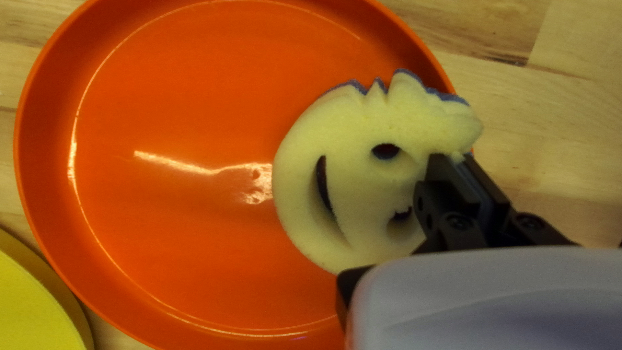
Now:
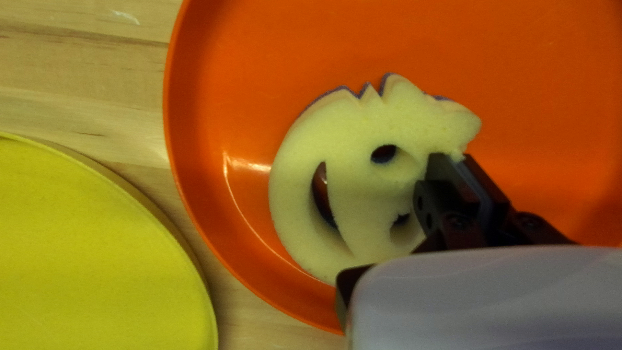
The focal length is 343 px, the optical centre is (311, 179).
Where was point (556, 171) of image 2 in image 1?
hidden
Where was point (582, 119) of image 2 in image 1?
hidden
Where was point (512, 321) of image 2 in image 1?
on the gripper
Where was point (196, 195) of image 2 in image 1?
[58, 246]
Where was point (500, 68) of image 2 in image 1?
hidden
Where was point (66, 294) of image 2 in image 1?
out of view
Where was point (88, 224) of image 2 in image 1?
out of view
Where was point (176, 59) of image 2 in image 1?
[23, 135]
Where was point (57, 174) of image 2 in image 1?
out of view
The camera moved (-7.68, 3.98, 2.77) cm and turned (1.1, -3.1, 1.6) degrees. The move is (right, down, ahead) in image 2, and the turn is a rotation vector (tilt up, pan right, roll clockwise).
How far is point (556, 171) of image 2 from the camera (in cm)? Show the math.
In image 1: hidden, so can't triangulate
Depth ≈ 19.2 cm
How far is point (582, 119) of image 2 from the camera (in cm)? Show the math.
In image 1: hidden, so can't triangulate
Depth ≈ 18.2 cm
